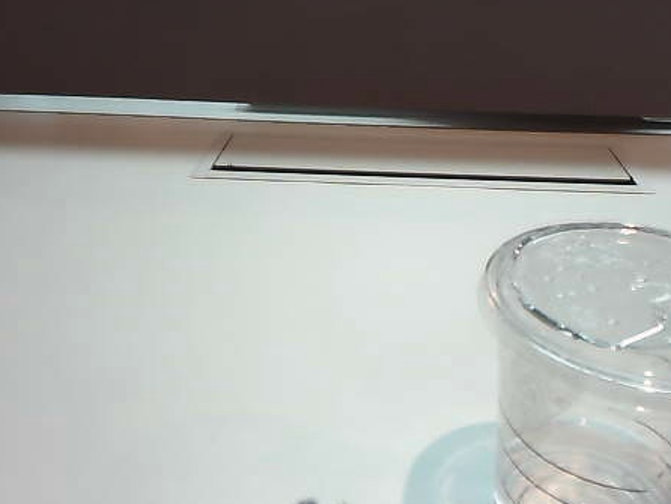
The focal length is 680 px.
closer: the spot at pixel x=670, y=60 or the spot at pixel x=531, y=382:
The spot at pixel x=531, y=382
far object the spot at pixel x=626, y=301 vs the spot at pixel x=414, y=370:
The spot at pixel x=414, y=370
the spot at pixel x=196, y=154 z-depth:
67 cm
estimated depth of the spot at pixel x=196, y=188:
59 cm
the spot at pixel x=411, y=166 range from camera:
64 cm
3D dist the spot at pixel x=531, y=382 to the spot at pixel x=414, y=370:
18 cm
